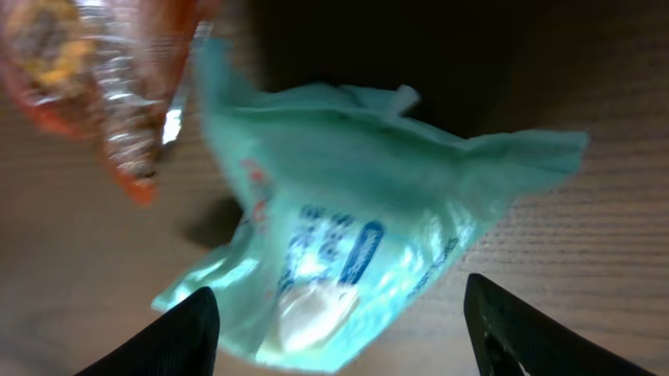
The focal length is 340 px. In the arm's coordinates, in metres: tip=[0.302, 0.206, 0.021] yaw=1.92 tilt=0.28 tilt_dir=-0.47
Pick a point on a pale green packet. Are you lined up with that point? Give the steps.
Pale green packet: at (372, 193)
Where the gripper would land: (330, 311)
Offset right in the image ≈ 0.008 m
Offset up in the image ≈ 0.036 m
Image right, in the arm's axes = (cos(yaw), sin(yaw)) = (cos(1.92), sin(1.92)) = (-0.342, 0.940)
Image up, in the arm's axes = (-sin(yaw), cos(yaw)) = (-0.940, -0.342)
Move = offset right × image right + offset up × image up = 0.008 × (-0.342, 0.940) + 0.036 × (-0.940, -0.342) = (-0.037, -0.005) m
Target = tip + move = (0.302, 0.206) + (-0.037, -0.005) = (0.265, 0.201) m
Length of the move = √((-0.037)² + (-0.005)²) = 0.037 m
Lined up (within 0.02 m)? 0.037 ≥ 0.02, so no
